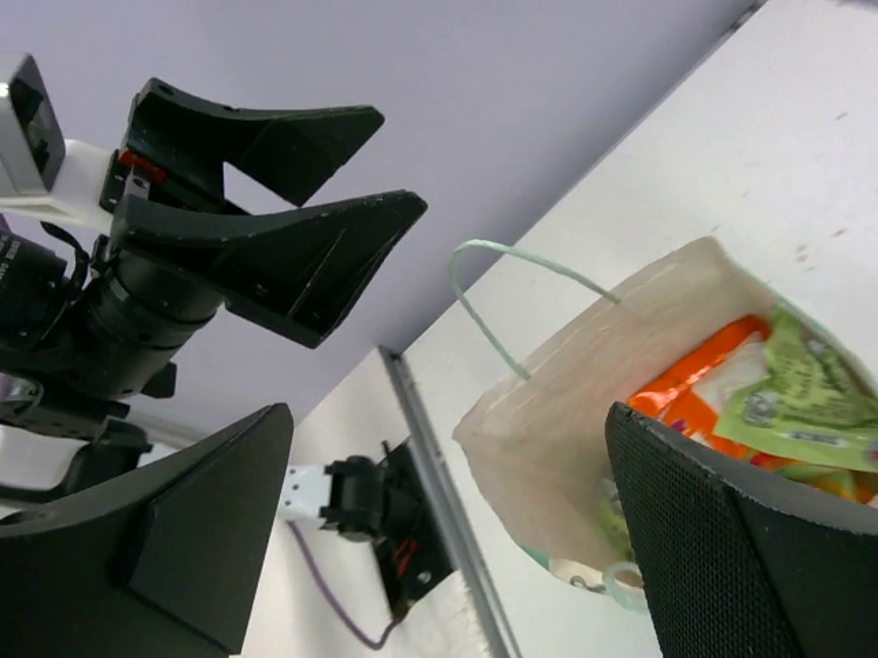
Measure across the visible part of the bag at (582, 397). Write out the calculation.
Actual size ≈ 19.9 cm
Edge pixels: (485, 496), (723, 254)
Size in pixels = √((723 - 485)² + (496 - 254)²) = 339 px
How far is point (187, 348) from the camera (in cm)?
77.8
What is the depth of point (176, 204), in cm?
26.2
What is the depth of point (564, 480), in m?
0.436
